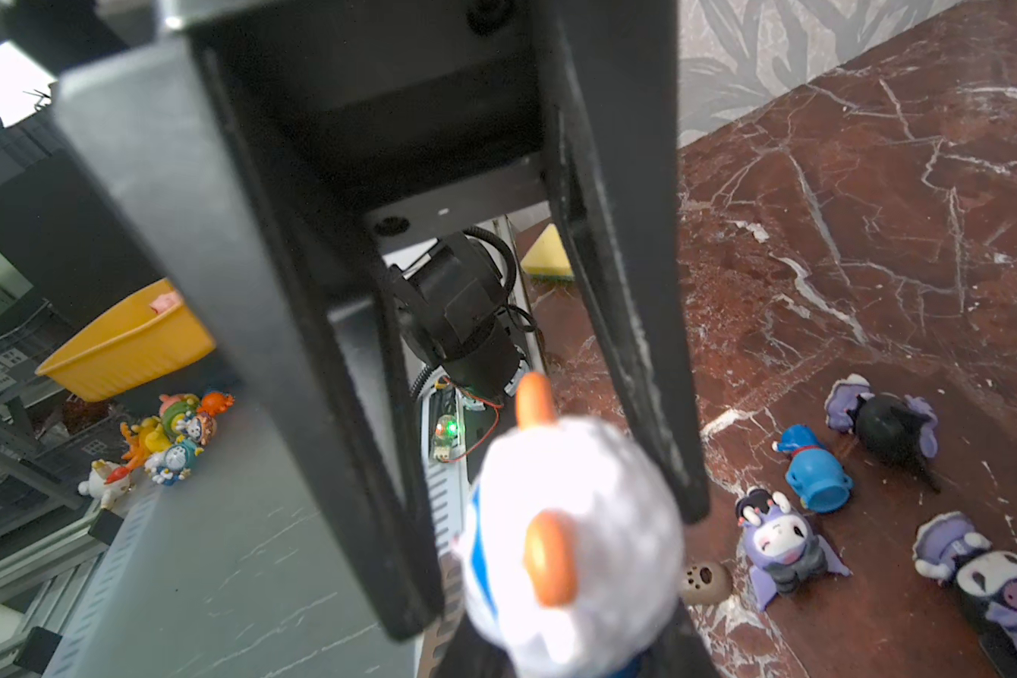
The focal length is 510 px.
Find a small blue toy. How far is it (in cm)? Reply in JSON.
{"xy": [817, 477], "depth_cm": 28.9}
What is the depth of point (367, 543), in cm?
6.5
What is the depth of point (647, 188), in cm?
7.0
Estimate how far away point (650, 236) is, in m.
0.070
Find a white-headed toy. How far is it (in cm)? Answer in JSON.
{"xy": [569, 547], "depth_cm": 5.5}
